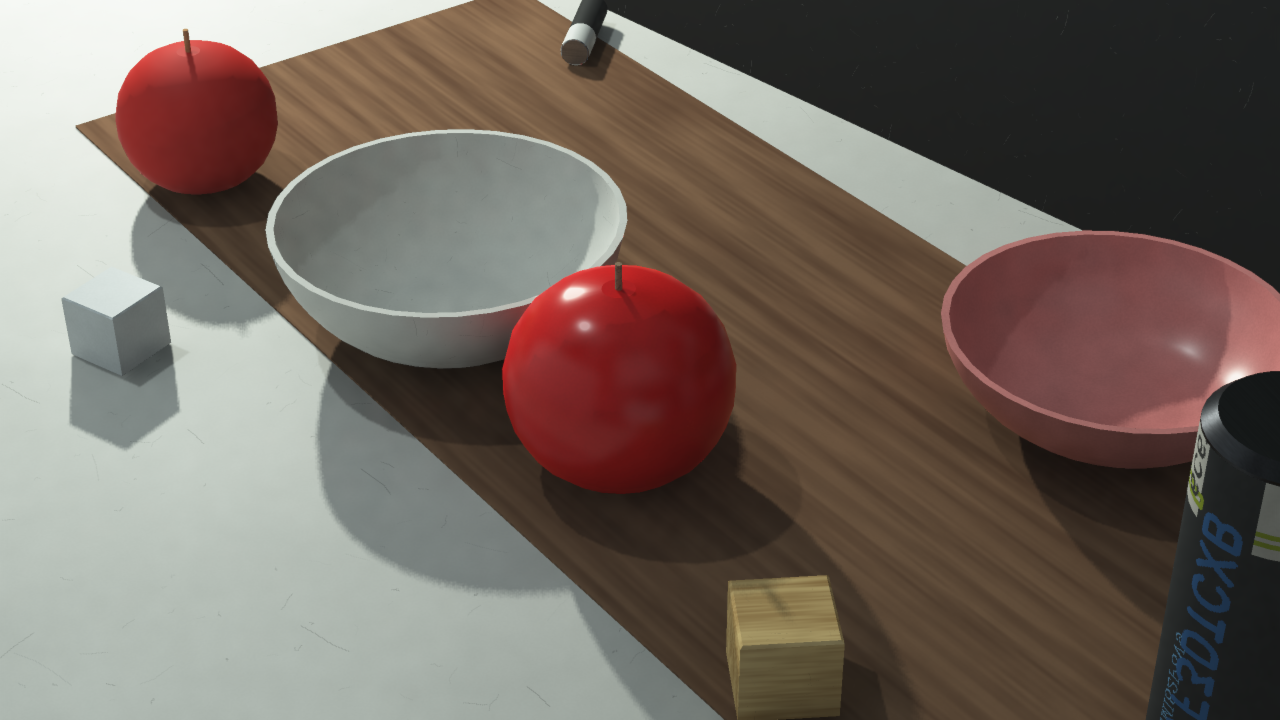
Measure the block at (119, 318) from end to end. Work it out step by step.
Actual span ≈ 4.4 cm
Endpoints: (71, 349), (162, 292)
Span in pixels = √((162 - 71)² + (349 - 292)²) = 107 px
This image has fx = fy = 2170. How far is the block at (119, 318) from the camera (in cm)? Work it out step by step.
Distance from the camera = focal length · actual span / span in pixels = 2170 · 4.4 / 107 = 89.2 cm
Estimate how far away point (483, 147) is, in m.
0.907
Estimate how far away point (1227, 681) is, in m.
0.624
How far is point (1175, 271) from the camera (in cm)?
85.2
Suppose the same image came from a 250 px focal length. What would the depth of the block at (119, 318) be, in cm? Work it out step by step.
Distance from the camera = focal length · actual span / span in pixels = 250 · 4.4 / 107 = 10.3 cm
